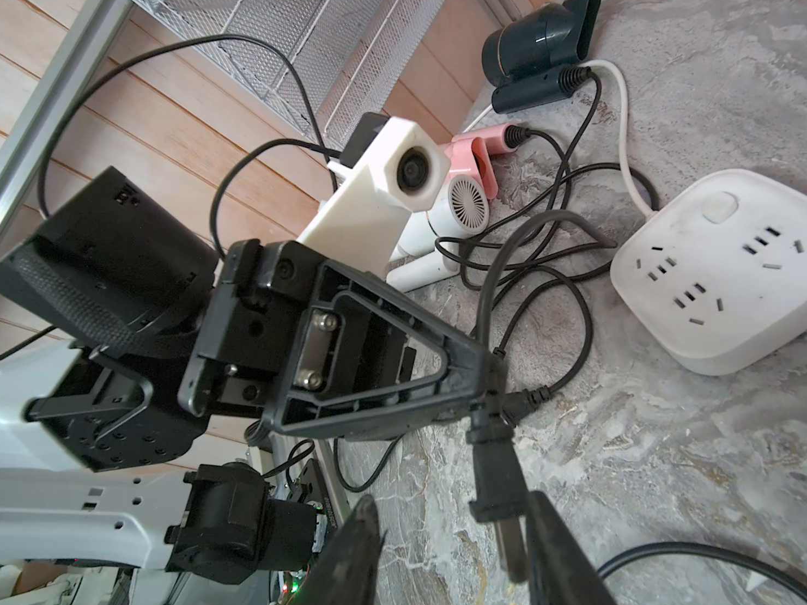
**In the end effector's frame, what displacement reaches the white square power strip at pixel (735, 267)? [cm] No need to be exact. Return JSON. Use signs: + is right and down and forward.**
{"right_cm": 15, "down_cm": -2, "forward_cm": 12}

